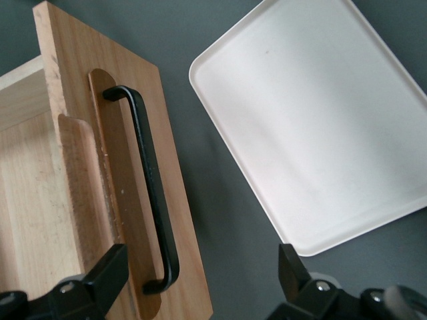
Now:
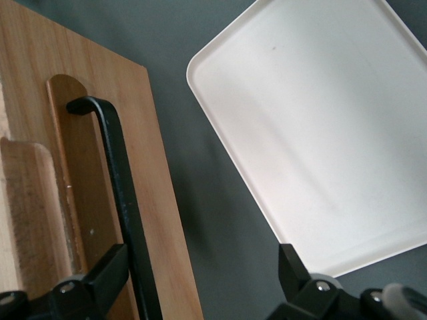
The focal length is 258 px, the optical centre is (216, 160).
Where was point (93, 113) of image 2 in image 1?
[121, 99]
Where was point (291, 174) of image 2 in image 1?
[282, 163]
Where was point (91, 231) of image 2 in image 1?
[122, 191]
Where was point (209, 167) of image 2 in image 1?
[209, 158]
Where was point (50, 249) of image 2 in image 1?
[92, 202]
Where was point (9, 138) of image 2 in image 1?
[66, 114]
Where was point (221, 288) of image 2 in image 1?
[219, 268]
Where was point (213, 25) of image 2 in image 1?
[213, 30]
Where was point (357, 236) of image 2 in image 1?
[339, 216]
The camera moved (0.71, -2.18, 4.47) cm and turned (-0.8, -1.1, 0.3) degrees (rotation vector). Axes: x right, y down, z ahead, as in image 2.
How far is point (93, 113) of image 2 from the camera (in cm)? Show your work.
Same point in image 1: (121, 99)
Lens distortion: small
With the camera's turn undone = (121, 99) rotated by (0.8, 1.1, -0.3) degrees = (126, 96)
Shift in x = 126 - 93 = 33 px
Pixels from centre = 126 - 216 = -90 px
Depth = (focal length * move right - pixels from centre * move ahead) / shift = (258 * 0.71 - (-90) * 4.47) / 33 = (183.18 - (-402.3)) / 33 = 585.48 / 33 = 17.7 cm
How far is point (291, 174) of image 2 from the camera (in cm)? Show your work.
Same point in image 1: (282, 163)
Lens distortion: small
With the camera's turn undone = (282, 163) rotated by (0.8, 1.1, -0.3) degrees = (287, 159)
Shift in y = 159 - 174 = -15 px
Pixels from centre = 159 - 160 = -1 px
Depth = (focal length * move down - pixels from centre * move ahead) / shift = (258 * (-2.18) - (-1) * 4.47) / (-15) = (-562.44 - (-4.47)) / (-15) = -557.97 / (-15) = 37.2 cm
